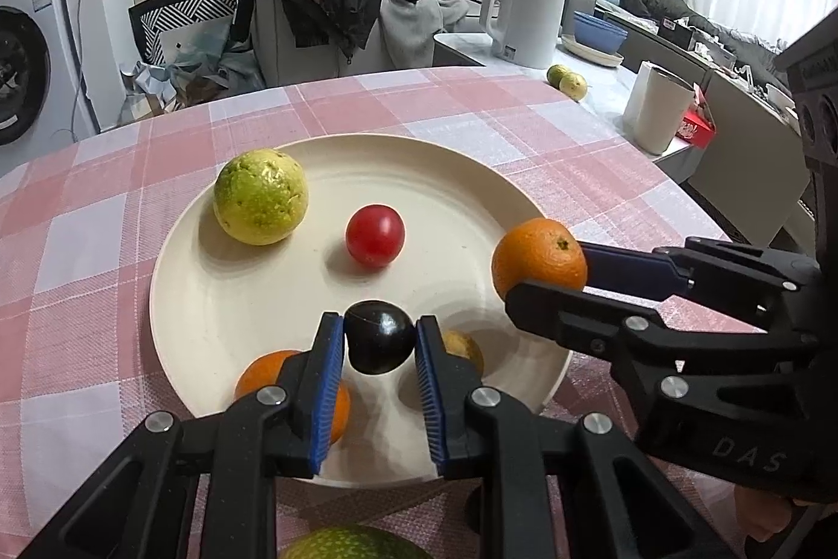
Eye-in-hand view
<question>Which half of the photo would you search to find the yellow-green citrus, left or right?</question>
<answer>left</answer>
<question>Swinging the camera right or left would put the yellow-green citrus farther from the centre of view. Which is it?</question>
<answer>right</answer>
